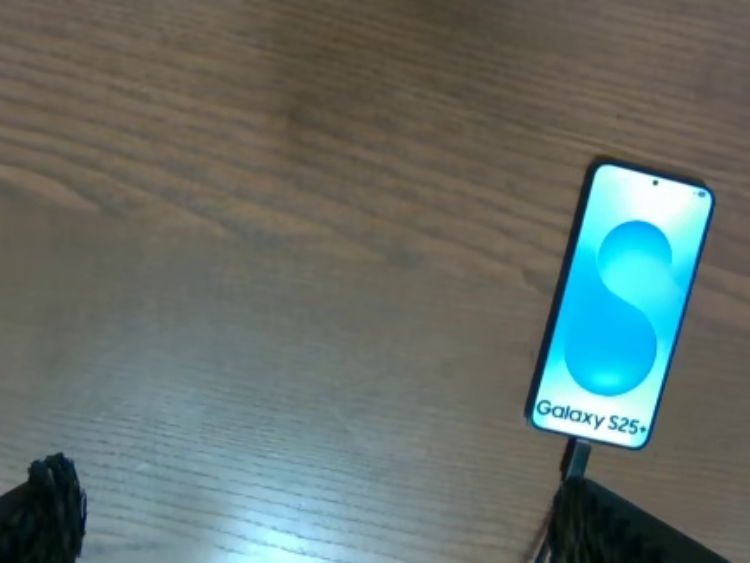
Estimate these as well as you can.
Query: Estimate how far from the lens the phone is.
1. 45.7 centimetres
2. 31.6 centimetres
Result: 2
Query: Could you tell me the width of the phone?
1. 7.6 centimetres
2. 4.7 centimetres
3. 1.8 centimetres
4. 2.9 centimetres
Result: 1
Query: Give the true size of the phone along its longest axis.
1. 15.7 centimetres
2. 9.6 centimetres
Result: 1
